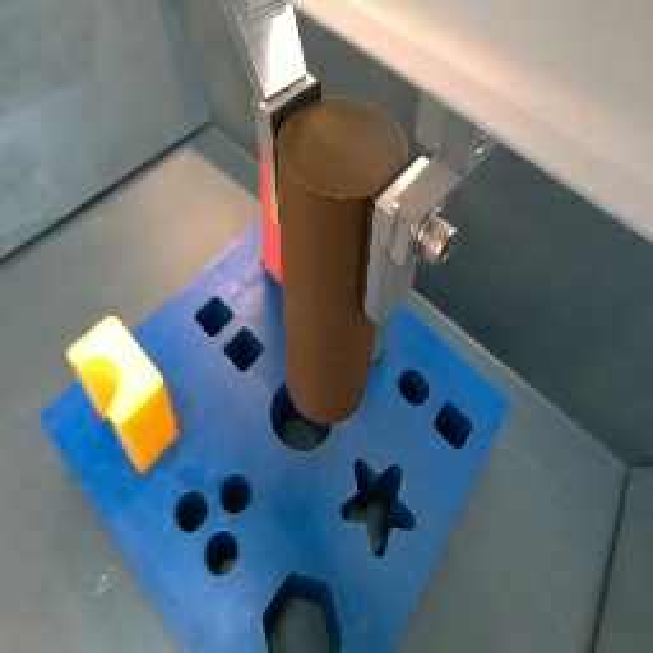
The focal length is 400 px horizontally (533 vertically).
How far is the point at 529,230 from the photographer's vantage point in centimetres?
31.8

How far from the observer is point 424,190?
106 mm

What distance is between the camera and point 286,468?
25.1 centimetres

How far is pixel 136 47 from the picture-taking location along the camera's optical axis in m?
0.438

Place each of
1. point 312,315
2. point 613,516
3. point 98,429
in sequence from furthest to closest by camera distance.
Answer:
point 613,516, point 98,429, point 312,315

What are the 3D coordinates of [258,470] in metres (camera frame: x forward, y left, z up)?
(0.248, 0.038, -0.068)

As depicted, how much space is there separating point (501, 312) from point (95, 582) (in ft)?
1.144

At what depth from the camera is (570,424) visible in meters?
0.344

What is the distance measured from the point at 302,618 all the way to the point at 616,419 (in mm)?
276

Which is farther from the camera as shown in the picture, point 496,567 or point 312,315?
point 496,567

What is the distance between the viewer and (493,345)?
0.367 meters

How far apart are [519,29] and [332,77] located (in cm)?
35.3

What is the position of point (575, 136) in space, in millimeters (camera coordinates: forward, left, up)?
(63, -41, 23)

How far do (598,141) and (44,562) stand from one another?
32.8 cm

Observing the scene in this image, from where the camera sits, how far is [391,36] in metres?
0.082

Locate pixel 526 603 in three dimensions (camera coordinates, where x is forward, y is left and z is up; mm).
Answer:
(275, -145, -145)

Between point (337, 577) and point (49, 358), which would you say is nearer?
point (337, 577)

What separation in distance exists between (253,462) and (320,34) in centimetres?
30.1

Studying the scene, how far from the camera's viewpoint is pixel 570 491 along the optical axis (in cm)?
31.6

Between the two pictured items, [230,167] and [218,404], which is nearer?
[218,404]

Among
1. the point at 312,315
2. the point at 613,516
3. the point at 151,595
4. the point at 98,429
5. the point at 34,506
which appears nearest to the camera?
the point at 312,315

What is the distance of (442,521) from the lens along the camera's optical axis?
0.245m

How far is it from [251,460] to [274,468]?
0.59 inches
